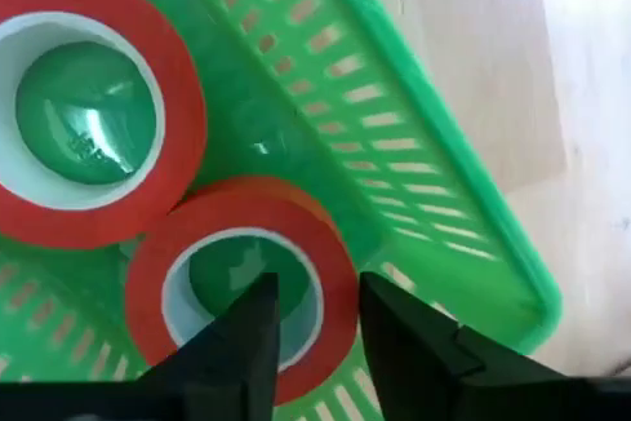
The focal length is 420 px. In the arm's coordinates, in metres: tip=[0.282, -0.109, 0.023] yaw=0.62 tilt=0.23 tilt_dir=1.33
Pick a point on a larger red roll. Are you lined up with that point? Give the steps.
Larger red roll: pixel (52, 116)
Where the gripper would land: (329, 295)
Error right in the image ≈ -0.071 m
Error up in the image ≈ 0.046 m
Image right, in the arm's axes = (cos(yaw), sin(yaw)) = (cos(0.62), sin(0.62)) = (0.814, 0.581)
Image up, in the arm's axes = (-sin(yaw), cos(yaw)) = (-0.581, 0.814)
Move = error right · image right + error up · image up = -0.071 · (0.814, 0.581) + 0.046 · (-0.581, 0.814) = (-0.085, -0.004) m
Target = tip + move = (0.282, -0.109) + (-0.085, -0.004) = (0.197, -0.113) m
Distance to move = √((-0.085)² + (-0.004)²) = 0.085 m
Lined up (within 0.02 m)? 0.085 ≥ 0.02, so no
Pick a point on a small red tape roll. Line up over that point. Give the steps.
Small red tape roll: pixel (226, 273)
Where the gripper would land: (329, 295)
Error right in the image ≈ -0.025 m
Error up in the image ≈ -0.003 m
Image right, in the arm's axes = (cos(yaw), sin(yaw)) = (cos(0.62), sin(0.62)) = (0.814, 0.581)
Image up, in the arm's axes = (-sin(yaw), cos(yaw)) = (-0.581, 0.814)
Move = error right · image right + error up · image up = -0.025 · (0.814, 0.581) + (-0.003) · (-0.581, 0.814) = (-0.019, -0.017) m
Target = tip + move = (0.282, -0.109) + (-0.019, -0.017) = (0.263, -0.126) m
Distance to move = √((-0.019)² + (-0.017)²) = 0.025 m
Lined up before the move (within 0.02 m)? 0.025 ≥ 0.02, so no
